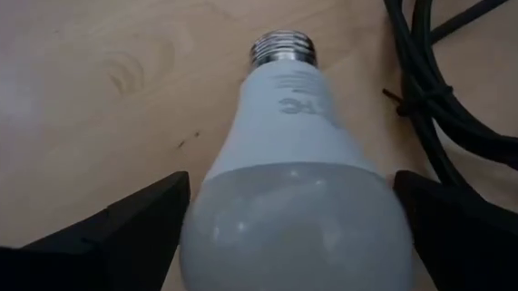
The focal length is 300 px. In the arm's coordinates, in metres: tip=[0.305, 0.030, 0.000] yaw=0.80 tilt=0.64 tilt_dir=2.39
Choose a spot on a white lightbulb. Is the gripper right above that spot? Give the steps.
White lightbulb: at (288, 195)
Where the gripper would land: (291, 186)
Gap right in the picture ≈ -0.005 m
Gap up in the picture ≈ -0.008 m
Picture right, in the arm's axes = (cos(yaw), sin(yaw)) = (cos(0.80), sin(0.80)) = (0.697, 0.717)
Picture up, in the arm's axes = (-sin(yaw), cos(yaw)) = (-0.717, 0.697)
Move = gap right × picture right + gap up × picture up = -0.005 × (0.697, 0.717) + (-0.008) × (-0.717, 0.697) = (0.002, -0.009) m
Target = tip + move = (0.305, 0.030) + (0.002, -0.009) = (0.307, 0.021) m
Distance to move = √(0.002² + (-0.009)²) = 0.009 m
Lined up (within 0.02 m)? 0.009 < 0.02, so yes
